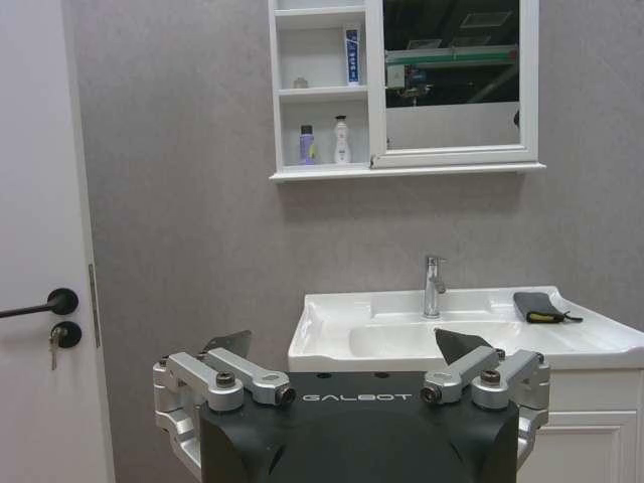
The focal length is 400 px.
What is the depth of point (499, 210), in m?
1.21
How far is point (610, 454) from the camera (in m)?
0.80
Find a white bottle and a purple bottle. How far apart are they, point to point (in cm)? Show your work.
White bottle: at (343, 151), depth ≈ 114.8 cm
Purple bottle: at (307, 148), depth ≈ 113.5 cm
Difference in the image plane ≈ 10.4 cm
Depth difference = 114.8 - 113.5 = 1.3 cm
Distance = √(difference in the image plane² + depth difference²) = √(10.4² + 1.3²) = 10.5 cm
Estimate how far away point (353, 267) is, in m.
1.24
